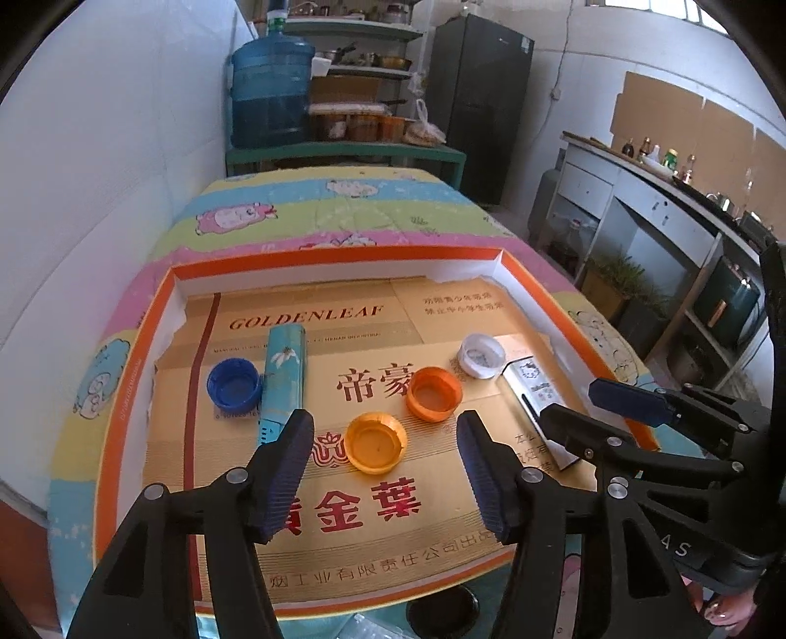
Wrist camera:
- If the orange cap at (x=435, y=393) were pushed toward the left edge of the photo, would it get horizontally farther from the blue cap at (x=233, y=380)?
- No
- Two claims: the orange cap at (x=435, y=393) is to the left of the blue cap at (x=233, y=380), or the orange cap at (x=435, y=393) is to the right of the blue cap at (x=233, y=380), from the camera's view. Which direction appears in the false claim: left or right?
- Left
